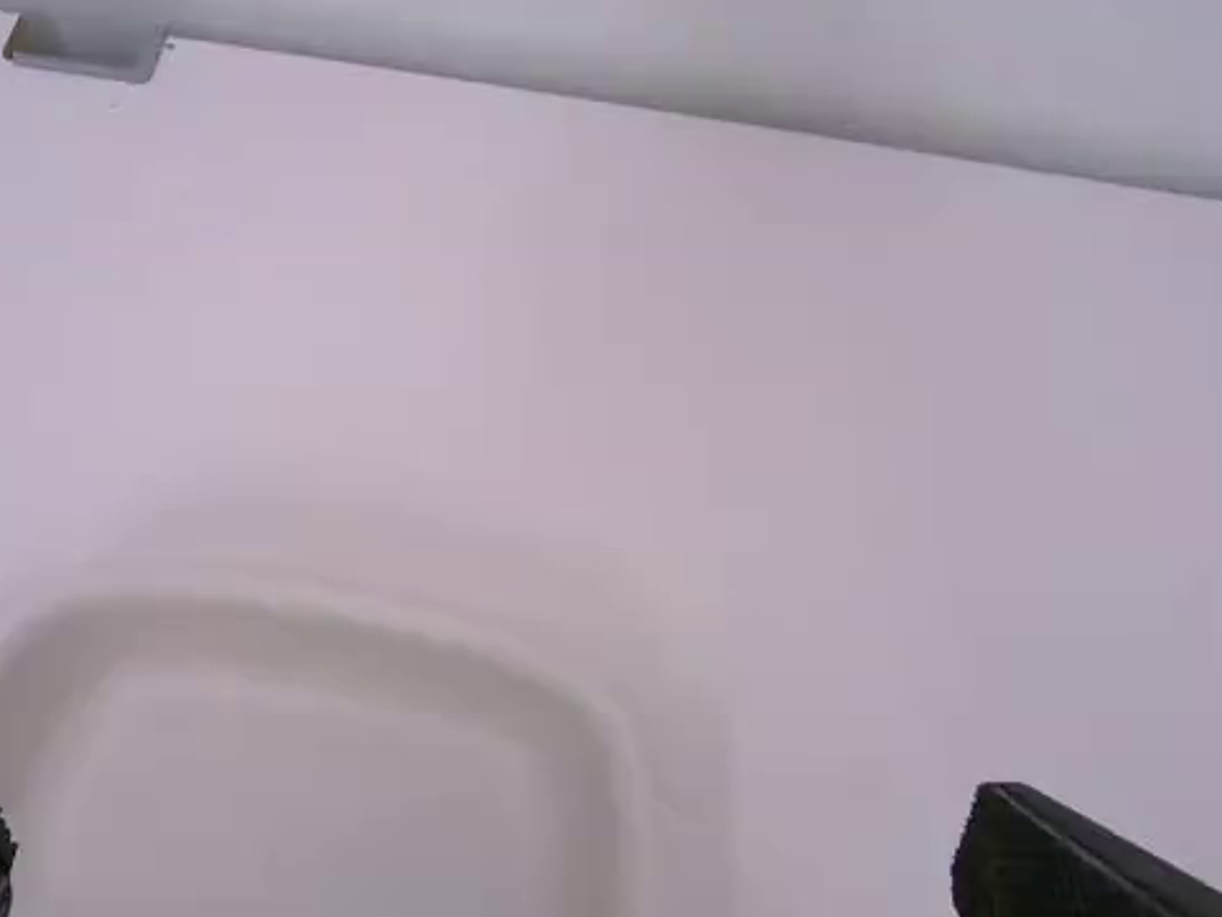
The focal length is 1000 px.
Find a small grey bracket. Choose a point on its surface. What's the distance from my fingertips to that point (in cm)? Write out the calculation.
Where the fingertips would meet: at (491, 846), depth ≈ 9.5 cm
Small grey bracket: at (100, 49), depth ≈ 44.3 cm
Forward = object depth - fingertip depth = 44.3 - 9.5 = 34.8 cm
Right of the fingertips ≈ -17.2 cm
Down from the fingertips ≈ -22.7 cm
Straight-line distance = √(forward² + right² + down²) = √(34.8² + (-17.2)² + (-22.7)²) = 45.0 cm
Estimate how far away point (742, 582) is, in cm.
34.7
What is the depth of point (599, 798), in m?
0.281
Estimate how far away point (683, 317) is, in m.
0.398
